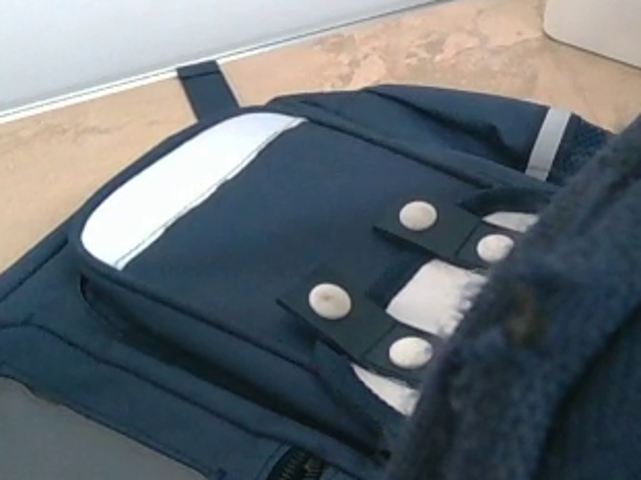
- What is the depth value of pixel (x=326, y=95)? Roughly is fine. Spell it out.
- Thirty-eight centimetres.
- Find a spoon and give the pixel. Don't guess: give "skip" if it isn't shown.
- skip
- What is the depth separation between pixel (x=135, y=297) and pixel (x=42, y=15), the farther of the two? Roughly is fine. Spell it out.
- Twenty-four centimetres.
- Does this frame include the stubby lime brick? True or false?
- False.
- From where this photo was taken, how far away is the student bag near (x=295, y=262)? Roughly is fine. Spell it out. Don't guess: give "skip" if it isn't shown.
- Thirty centimetres.
